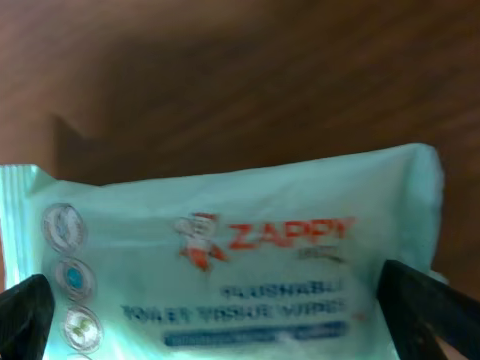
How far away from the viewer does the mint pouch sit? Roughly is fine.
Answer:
9 cm
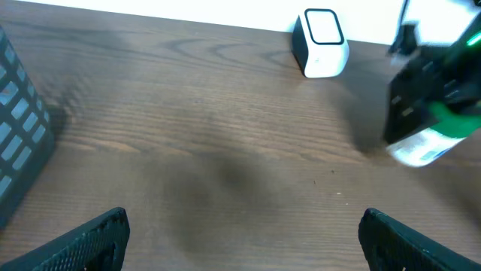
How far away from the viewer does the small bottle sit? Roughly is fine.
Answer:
28 cm
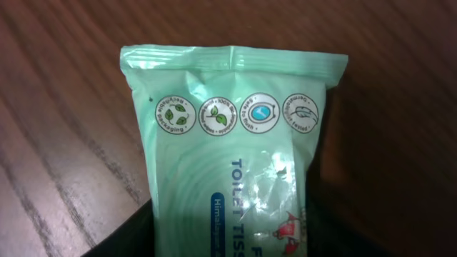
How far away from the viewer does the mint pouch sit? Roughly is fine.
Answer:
8 cm
